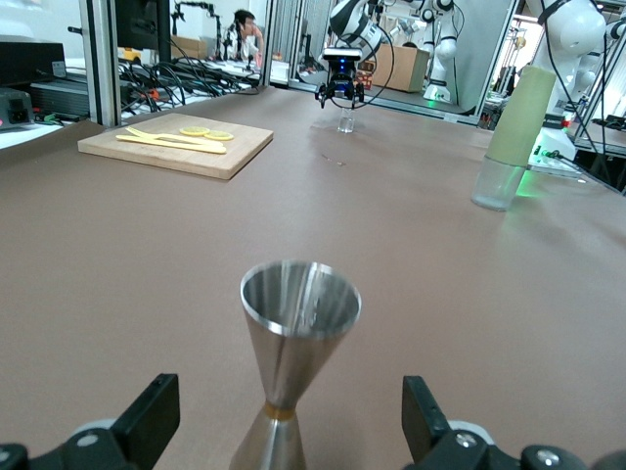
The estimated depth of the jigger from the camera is 6.3 inches.
